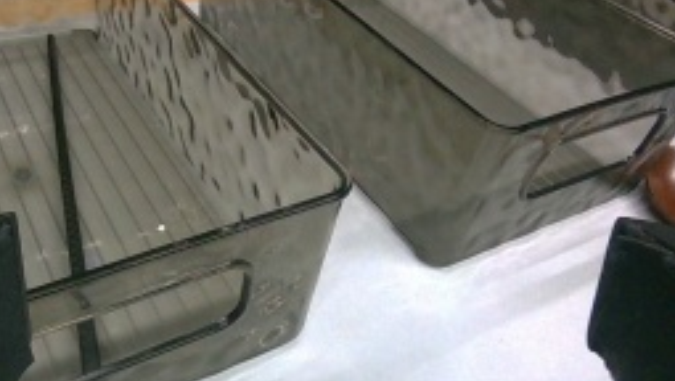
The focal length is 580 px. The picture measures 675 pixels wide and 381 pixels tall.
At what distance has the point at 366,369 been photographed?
8.49 inches

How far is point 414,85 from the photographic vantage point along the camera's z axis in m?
0.238

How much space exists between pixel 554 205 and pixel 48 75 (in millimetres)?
273

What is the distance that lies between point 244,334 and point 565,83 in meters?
0.258

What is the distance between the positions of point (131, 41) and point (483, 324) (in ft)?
0.738

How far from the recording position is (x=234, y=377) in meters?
0.200

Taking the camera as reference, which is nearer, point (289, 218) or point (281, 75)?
point (289, 218)

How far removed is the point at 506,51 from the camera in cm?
38.7

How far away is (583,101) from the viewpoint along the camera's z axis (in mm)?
353

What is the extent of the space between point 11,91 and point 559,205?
0.285 m

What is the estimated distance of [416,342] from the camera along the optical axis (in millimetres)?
230

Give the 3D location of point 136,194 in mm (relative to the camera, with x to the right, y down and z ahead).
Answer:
(-92, 2, 254)

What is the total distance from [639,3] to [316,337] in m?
0.325

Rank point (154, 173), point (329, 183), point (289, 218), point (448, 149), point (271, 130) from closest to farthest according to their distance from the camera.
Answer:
point (289, 218) → point (329, 183) → point (271, 130) → point (448, 149) → point (154, 173)

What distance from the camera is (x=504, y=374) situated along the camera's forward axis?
8.98 inches

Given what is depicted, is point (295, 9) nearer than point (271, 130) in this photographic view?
No

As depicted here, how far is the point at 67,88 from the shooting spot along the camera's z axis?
30.3cm

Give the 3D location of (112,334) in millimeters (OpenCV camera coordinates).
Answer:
(-82, 53, 199)

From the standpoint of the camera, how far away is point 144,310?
0.209m

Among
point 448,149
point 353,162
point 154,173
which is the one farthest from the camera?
point 353,162

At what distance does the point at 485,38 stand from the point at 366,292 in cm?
22.4

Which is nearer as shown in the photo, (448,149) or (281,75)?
(448,149)

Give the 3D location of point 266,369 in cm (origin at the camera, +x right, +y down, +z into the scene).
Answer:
(-2.6, 6.5, 20.6)
